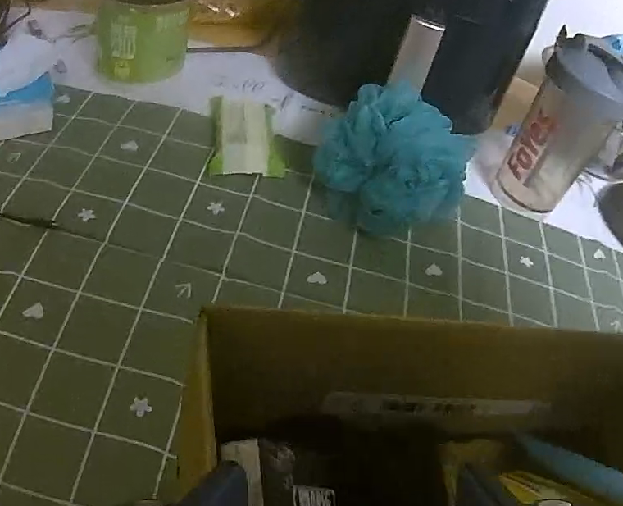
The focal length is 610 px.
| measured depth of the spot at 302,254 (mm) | 494 |
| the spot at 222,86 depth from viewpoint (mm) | 632 |
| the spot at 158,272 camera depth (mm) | 445 |
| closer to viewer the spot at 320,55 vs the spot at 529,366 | spot at 529,366 |
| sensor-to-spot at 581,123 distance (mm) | 513 |
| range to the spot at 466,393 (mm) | 289 |
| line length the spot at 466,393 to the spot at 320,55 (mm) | 433 |
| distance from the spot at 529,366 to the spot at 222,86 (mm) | 466 |
